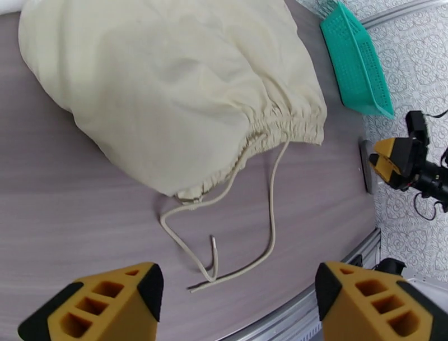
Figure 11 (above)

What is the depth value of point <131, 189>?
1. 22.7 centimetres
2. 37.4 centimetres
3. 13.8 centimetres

1.

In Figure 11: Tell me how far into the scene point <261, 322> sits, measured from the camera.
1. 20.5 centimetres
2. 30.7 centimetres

2.

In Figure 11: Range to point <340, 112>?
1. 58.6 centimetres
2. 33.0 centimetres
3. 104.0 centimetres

1.

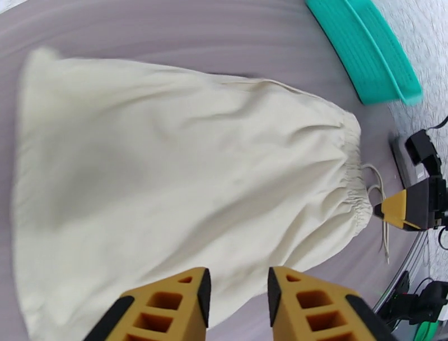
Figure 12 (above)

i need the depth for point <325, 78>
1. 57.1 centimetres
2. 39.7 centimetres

2.

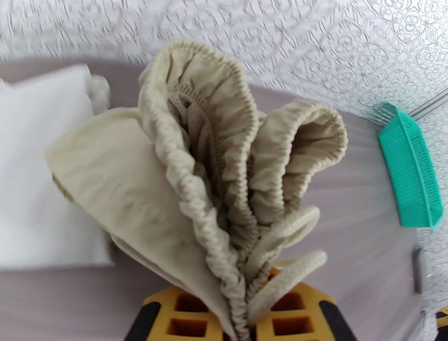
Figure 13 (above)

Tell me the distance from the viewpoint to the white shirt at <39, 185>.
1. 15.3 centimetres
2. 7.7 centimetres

1.

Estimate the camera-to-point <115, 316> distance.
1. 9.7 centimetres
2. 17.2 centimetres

2.

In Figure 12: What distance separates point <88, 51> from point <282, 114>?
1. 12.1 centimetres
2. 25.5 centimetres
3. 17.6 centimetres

2.

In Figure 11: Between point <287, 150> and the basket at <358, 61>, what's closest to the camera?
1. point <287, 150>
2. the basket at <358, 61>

1.

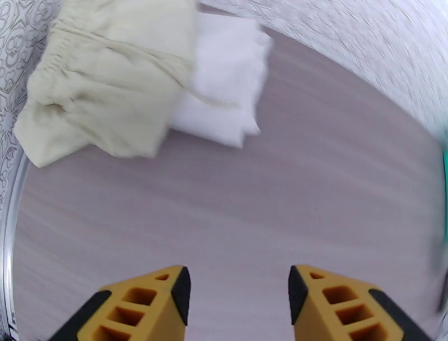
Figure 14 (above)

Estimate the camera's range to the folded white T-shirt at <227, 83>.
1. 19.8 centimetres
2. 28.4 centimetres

2.

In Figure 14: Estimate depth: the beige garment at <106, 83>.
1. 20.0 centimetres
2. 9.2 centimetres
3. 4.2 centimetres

1.

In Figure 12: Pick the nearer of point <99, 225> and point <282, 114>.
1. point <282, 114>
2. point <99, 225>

2.

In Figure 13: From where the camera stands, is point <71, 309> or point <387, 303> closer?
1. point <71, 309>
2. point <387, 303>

1.

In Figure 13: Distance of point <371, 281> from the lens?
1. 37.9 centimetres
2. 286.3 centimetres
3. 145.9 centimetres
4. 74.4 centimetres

1.

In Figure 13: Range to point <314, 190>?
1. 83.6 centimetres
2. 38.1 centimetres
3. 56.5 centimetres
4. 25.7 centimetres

2.

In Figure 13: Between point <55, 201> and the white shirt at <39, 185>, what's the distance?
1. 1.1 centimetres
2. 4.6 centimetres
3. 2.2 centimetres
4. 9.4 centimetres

3.

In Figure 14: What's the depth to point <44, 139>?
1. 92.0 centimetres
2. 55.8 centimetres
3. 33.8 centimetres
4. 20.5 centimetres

4.

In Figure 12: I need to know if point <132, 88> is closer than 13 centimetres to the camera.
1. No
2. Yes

1.

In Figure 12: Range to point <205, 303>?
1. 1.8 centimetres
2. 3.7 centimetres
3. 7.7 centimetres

3.

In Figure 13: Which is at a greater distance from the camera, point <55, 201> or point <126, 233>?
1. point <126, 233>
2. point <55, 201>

2.

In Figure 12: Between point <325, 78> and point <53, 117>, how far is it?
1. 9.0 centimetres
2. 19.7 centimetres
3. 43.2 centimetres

3.

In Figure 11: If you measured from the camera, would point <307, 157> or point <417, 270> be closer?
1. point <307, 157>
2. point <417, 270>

1.

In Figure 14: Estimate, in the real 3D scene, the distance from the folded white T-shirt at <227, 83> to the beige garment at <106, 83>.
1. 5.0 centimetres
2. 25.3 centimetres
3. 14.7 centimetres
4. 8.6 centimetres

3.

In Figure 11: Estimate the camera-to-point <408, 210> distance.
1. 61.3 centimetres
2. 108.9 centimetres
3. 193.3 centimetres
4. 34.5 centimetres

1.

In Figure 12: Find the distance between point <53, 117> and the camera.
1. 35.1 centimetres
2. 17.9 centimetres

2.

